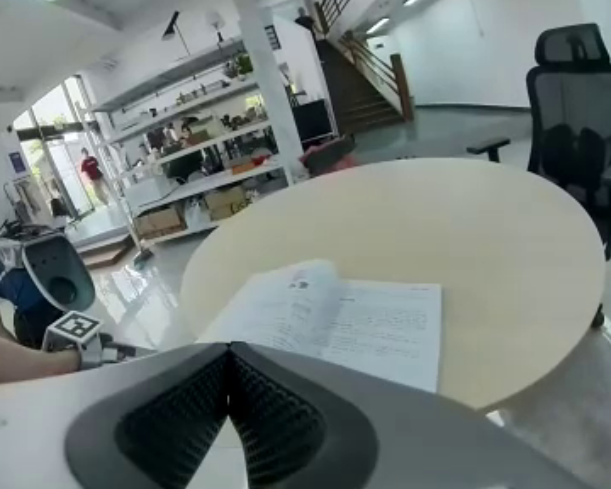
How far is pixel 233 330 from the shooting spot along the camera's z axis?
383mm

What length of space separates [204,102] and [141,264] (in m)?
1.899

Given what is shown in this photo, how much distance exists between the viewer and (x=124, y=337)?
57.29 inches

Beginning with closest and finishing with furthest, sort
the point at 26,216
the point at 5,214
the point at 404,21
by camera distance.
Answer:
the point at 5,214 < the point at 26,216 < the point at 404,21

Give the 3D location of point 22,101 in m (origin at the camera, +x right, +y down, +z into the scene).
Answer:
(-3.828, -2.015, 1.854)

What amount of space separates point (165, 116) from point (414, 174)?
7.953 ft

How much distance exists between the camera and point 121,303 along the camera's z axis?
183.8 centimetres

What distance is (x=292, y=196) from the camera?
0.951 meters

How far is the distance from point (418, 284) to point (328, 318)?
14.7 cm

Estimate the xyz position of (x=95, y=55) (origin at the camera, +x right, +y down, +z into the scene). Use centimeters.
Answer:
(-238.2, -230.3, 191.4)

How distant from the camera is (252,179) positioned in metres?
2.834

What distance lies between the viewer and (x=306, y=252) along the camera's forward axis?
56.7cm

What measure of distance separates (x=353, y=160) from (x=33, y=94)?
14.250 feet

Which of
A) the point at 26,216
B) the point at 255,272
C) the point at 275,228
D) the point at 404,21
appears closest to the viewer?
the point at 255,272

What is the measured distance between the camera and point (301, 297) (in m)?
0.397

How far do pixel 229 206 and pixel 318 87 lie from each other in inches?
119.69

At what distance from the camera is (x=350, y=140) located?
7.525 feet

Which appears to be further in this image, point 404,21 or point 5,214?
point 404,21

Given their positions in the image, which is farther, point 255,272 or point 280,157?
point 280,157

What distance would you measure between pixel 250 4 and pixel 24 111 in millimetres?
3637

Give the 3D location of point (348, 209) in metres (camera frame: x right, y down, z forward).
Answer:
(0.120, -0.094, 0.717)

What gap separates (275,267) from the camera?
0.541 metres
